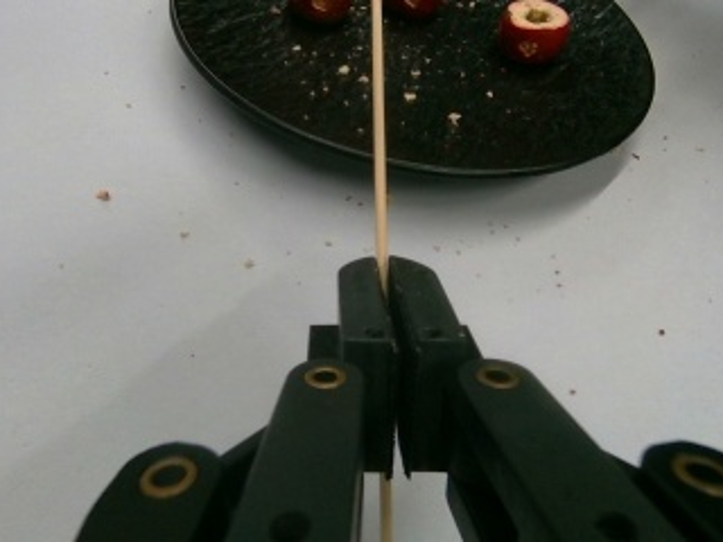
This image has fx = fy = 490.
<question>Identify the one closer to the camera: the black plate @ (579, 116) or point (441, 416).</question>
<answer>Point (441, 416), it seems.</answer>
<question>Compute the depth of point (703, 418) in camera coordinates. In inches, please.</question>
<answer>It's about 5.8 inches away.</answer>
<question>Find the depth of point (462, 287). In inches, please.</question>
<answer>6.4 inches.</answer>
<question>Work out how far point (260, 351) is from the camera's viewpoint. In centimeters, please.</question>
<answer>Roughly 13.8 centimeters.</answer>
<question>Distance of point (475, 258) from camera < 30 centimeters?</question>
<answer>Yes.</answer>
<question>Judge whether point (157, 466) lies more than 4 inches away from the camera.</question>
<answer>No.</answer>
